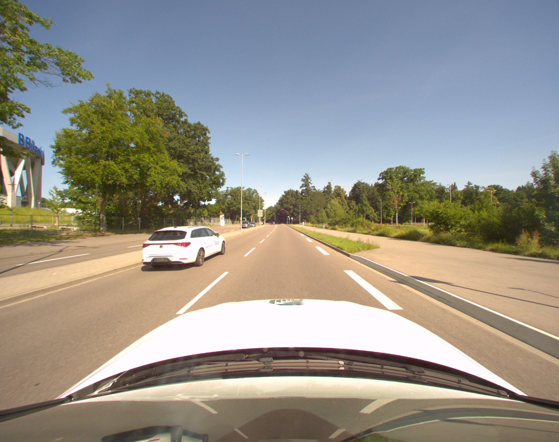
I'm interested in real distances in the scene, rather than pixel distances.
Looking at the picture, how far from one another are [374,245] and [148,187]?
26771 millimetres

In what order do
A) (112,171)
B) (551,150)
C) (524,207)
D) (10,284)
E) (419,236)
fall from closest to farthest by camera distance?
(10,284)
(551,150)
(524,207)
(419,236)
(112,171)

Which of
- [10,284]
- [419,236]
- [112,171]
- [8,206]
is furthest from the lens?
[8,206]

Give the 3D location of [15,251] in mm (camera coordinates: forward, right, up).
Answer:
(12170, -15600, -1815)

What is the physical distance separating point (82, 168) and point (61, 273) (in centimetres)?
1849

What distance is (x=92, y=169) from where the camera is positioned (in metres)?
19.5

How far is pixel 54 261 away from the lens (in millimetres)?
9435

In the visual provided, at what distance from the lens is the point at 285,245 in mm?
13322

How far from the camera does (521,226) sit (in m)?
10.2

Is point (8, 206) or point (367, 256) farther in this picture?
point (8, 206)

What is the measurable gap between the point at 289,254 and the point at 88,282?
684 centimetres

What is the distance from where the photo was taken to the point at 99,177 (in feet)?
63.8

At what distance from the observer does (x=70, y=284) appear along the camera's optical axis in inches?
213

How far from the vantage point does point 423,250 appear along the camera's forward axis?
9.81m

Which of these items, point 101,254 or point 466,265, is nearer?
point 466,265

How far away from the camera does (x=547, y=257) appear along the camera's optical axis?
800cm

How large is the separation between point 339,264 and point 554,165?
1081 cm

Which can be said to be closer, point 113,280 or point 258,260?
point 113,280

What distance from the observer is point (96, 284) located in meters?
5.46

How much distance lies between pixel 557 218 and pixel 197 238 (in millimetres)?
14763

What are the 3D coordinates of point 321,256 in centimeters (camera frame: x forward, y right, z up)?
(883, 162, -153)

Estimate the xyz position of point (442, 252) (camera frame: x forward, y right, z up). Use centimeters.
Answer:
(929, 707, -142)

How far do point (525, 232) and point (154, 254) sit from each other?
15752 mm
